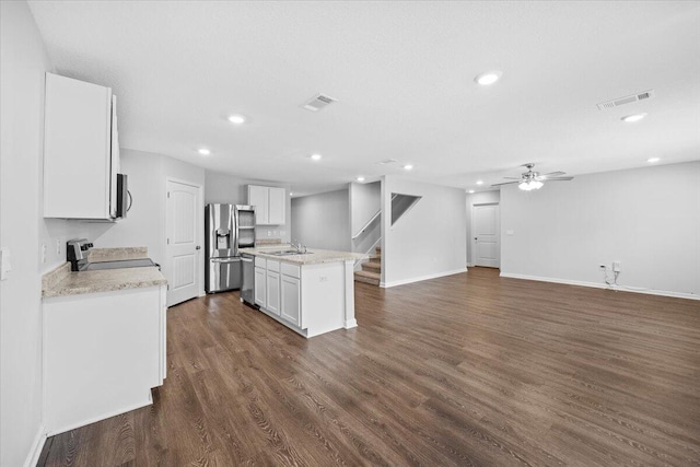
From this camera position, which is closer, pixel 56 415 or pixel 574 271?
pixel 56 415

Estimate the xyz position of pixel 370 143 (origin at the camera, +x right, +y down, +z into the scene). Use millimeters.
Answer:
(281, -1247, 3896)

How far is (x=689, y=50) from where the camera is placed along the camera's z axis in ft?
6.15

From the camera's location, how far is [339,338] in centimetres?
332

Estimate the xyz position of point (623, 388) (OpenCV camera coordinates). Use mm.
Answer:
(2215, 1256, 2266)

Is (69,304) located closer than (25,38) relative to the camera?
No

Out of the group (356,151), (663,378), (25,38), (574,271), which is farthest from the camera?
(574,271)

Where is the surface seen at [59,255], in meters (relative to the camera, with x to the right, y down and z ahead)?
(-2.48, 0.19, 2.39)

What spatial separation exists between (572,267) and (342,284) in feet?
19.5

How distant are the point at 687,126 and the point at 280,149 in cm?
505

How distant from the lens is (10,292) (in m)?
1.29

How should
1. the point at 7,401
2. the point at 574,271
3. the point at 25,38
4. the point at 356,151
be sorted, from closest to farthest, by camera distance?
the point at 7,401 < the point at 25,38 < the point at 356,151 < the point at 574,271

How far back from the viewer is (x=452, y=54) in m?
1.89

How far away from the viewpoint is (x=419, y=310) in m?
4.49

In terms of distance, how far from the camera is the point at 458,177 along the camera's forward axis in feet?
21.7

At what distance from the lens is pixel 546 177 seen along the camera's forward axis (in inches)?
202

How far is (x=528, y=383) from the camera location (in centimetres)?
235

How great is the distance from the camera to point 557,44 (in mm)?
1792

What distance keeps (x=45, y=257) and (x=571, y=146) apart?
5.85m

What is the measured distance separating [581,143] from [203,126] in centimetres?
500

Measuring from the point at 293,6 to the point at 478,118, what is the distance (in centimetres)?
225

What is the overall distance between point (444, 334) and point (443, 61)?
290 centimetres
